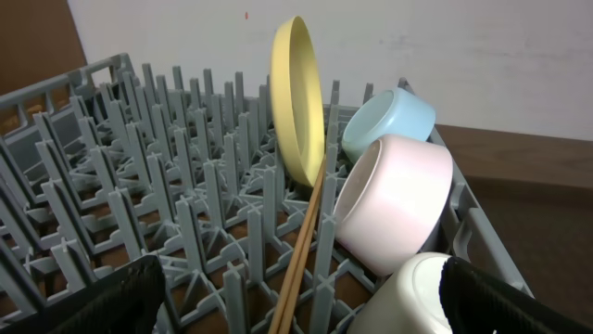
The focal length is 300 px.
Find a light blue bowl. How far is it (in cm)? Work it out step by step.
Pixel: (396, 112)
Edge pixels: (343, 135), (432, 107)
Size in the image = √((432 − 343)² + (135 − 107)²) = 93 px
Physical size ≈ 10.6 cm
Depth = focal length × physical size ÷ size in the image = 300 × 10.6 ÷ 93 = 34.2 cm
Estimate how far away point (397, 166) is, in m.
0.210
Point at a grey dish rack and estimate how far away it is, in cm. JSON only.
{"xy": [202, 153], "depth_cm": 41.2}
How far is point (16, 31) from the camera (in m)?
0.481
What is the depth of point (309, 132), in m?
0.398
